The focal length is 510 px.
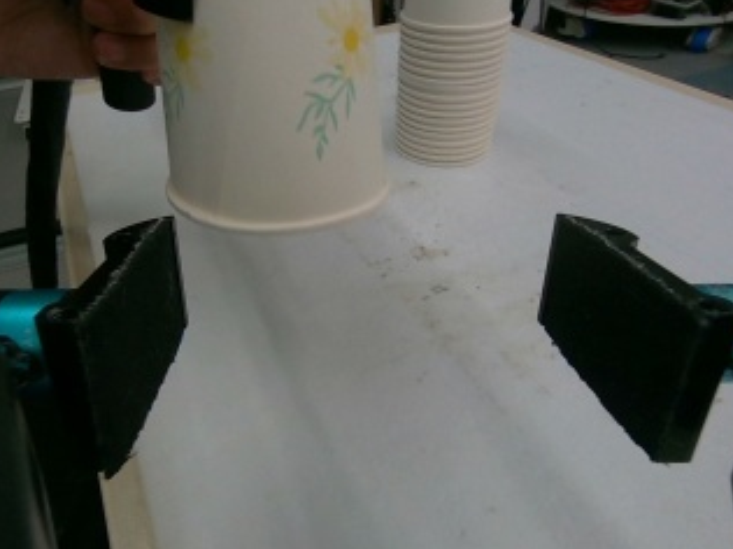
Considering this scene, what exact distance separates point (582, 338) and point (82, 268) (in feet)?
0.904

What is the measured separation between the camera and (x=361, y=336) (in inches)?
9.69

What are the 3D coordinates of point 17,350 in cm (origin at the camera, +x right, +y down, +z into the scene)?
(-5.3, 1.2, 7.2)

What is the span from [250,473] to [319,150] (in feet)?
0.424

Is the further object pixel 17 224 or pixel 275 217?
pixel 17 224

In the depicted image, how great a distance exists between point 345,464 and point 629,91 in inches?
17.35

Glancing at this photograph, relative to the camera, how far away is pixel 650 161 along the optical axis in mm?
377

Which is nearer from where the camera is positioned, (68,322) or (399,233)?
(68,322)

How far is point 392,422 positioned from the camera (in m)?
0.211

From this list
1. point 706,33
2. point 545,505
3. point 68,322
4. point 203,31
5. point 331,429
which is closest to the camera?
point 68,322

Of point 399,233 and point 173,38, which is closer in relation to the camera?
point 173,38

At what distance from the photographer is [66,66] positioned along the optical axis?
21.4cm

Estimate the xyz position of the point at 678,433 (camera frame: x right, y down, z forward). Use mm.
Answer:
(47, 24, 81)

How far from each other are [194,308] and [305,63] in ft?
0.565

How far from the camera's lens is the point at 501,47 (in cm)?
33.7

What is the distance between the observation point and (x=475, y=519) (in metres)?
0.182

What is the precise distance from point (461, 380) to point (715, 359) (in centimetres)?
15.6

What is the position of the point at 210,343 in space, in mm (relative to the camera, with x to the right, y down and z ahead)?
(-76, 33, 241)

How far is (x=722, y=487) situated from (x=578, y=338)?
5.58 inches

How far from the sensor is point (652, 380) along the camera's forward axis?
0.273ft

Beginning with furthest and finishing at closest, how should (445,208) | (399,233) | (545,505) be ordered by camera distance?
(445,208) > (399,233) > (545,505)

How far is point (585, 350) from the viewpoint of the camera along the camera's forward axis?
101 millimetres

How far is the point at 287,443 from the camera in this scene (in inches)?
7.96
